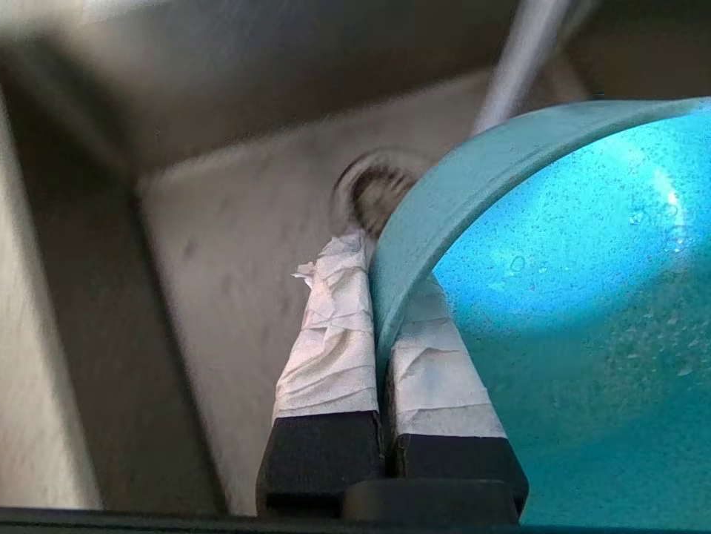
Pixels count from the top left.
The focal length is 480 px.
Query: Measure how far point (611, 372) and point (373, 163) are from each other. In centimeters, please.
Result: 36.3
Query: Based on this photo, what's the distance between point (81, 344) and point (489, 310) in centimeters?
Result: 21.5
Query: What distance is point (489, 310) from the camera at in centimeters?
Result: 17.8
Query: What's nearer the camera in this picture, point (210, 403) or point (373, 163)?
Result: point (210, 403)
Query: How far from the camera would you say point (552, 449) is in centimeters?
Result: 17.7
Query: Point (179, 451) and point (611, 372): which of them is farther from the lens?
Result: point (179, 451)
